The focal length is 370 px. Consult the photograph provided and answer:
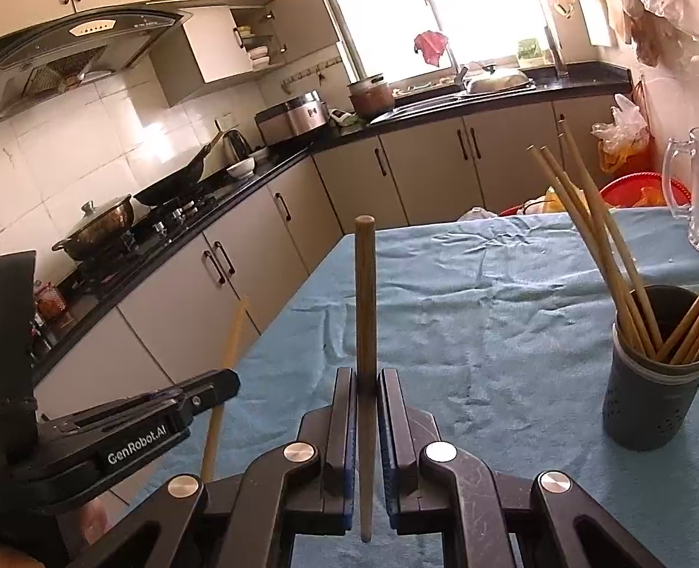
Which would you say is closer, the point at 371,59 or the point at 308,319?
the point at 308,319

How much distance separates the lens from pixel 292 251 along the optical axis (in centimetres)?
154.2

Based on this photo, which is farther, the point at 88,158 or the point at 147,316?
the point at 88,158

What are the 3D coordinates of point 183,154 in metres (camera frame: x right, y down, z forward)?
(-0.838, -0.651, 1.667)

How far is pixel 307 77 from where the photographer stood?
6.463 feet

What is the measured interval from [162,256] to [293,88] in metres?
1.53

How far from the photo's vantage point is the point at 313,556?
0.23 meters

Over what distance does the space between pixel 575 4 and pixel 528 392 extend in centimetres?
177.0

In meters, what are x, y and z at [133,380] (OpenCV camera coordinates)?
(-0.603, 0.268, 0.889)

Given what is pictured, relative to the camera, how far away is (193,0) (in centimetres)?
122.4

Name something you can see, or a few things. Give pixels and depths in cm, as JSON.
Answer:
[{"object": "dark grey utensil holder", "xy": [655, 397], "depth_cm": 16.6}]

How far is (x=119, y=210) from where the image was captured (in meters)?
1.04

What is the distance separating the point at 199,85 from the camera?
1.43 metres

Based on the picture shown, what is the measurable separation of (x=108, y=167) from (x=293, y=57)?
1.26 meters

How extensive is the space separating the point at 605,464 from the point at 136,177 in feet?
5.89

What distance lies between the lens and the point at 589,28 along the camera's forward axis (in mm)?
1083

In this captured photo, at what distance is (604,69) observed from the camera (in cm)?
113.7

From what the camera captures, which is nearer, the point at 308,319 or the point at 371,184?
the point at 308,319
